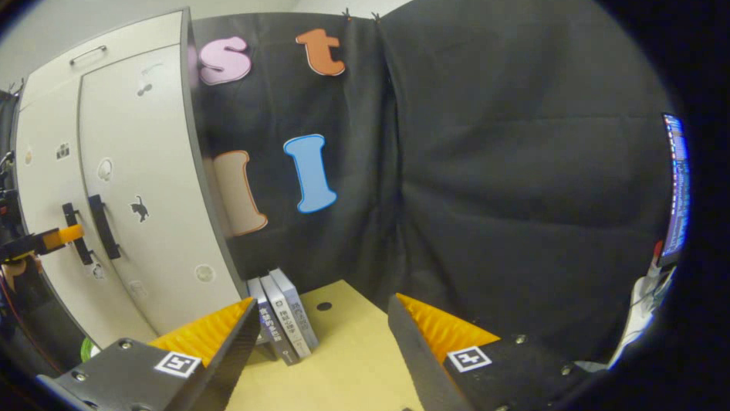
From the lens, the cabinet located at <142, 170> is about 12.7 inches away.
The point at <355, 252> sits 39.0 inches from the camera.
Between the wooden table located at <326, 385> and the point at <517, 181>, the object deeper in the scene is the point at <517, 181>.
